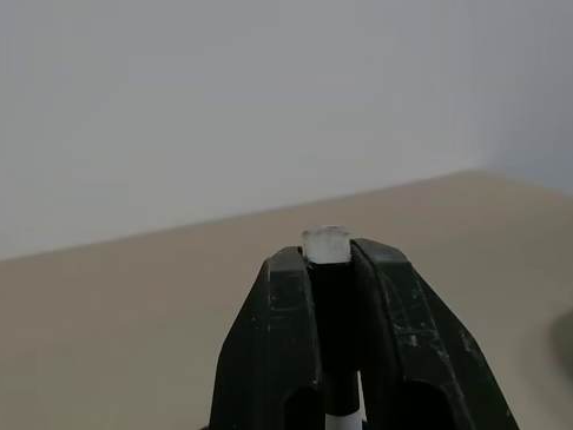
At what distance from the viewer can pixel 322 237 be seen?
0.09 metres

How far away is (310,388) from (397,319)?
0.02 m

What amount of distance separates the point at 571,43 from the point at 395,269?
0.93 m

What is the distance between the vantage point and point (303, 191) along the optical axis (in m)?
0.65

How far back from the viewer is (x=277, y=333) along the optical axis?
66 millimetres

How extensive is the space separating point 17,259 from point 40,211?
0.182ft

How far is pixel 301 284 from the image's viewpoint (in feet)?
0.25

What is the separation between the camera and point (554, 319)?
38.9 cm

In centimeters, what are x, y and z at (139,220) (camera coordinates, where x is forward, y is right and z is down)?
(53.9, -17.0, 0.7)

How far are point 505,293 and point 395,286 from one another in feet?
1.32

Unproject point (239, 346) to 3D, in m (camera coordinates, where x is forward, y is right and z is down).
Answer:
(0.067, -0.007, 0.019)

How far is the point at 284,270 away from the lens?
3.20 inches

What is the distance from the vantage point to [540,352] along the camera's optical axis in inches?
13.89

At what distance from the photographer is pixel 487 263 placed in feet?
1.59

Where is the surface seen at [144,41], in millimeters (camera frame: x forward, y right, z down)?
(470, -145, -178)

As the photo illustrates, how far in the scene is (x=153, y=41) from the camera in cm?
47.5
